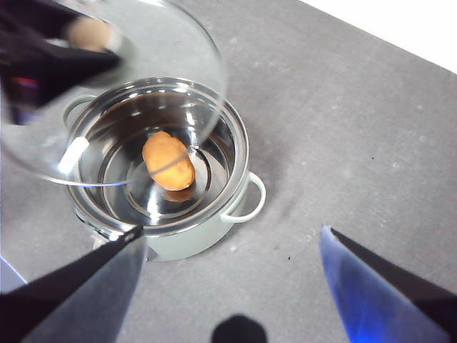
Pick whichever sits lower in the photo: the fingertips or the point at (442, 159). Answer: The fingertips are lower in the photo.
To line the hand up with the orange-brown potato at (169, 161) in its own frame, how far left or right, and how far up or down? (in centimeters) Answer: The sideways and vertical offset from the gripper's axis to the orange-brown potato at (169, 161) is 8.7 cm left and 7.5 cm down.
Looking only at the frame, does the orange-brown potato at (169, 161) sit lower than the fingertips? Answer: No.
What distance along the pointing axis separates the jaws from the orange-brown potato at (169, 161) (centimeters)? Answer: Roughly 29.9 cm ahead of the tips.
